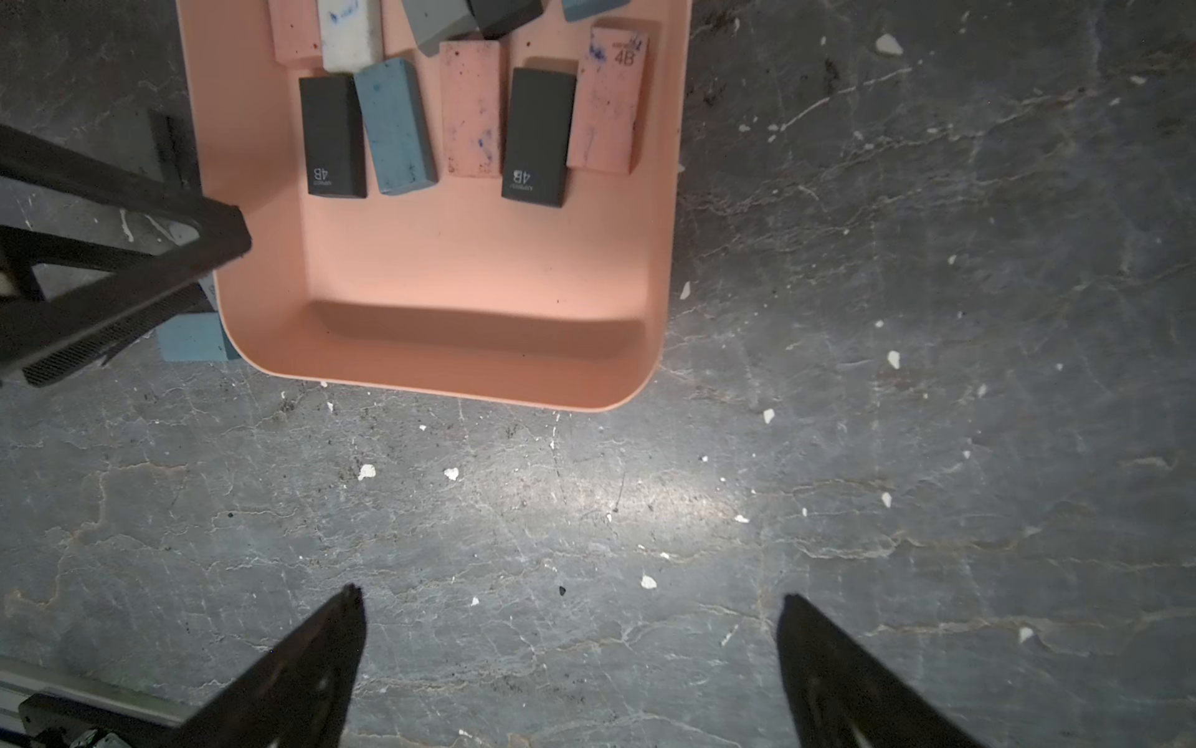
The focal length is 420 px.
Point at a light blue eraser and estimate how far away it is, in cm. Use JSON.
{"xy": [388, 84], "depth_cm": 17.4}
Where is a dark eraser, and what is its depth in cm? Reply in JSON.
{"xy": [334, 136], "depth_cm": 18.5}
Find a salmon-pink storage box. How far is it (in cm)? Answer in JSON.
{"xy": [450, 289], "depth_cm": 20.0}
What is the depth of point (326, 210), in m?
0.203
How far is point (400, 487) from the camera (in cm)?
23.1
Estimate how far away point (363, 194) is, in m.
0.195
